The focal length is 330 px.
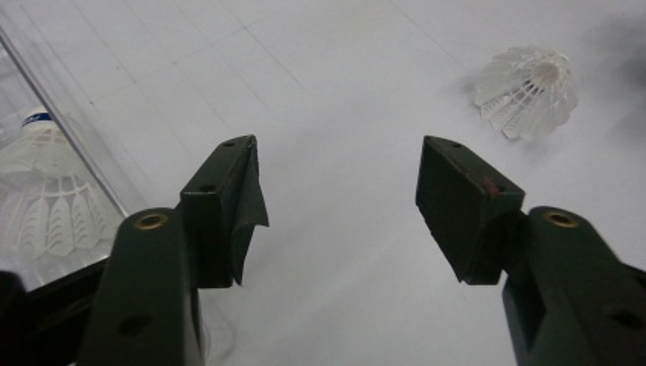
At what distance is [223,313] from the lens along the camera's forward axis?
177 mm

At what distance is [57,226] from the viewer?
181 millimetres

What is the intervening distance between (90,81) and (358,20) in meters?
0.204

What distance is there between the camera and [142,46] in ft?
0.774

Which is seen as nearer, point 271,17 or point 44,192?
point 44,192

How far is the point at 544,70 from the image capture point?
0.252 metres

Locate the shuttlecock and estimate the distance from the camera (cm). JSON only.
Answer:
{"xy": [527, 90], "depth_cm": 25.9}

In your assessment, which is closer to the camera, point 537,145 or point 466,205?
point 466,205

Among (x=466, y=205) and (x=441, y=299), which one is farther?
(x=441, y=299)

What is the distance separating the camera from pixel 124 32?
238mm

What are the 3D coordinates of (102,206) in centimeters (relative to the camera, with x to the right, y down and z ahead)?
(-12.9, 1.3, 18.9)

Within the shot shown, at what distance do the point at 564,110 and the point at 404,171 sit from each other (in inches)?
4.53

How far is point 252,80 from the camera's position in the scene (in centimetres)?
23.6

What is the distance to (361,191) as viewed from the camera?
0.701 ft

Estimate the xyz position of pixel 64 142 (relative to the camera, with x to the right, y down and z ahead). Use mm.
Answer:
(-160, -26, 201)

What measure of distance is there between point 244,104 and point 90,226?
0.119 m

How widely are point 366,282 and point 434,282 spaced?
0.138 feet

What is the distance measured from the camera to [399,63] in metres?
0.259
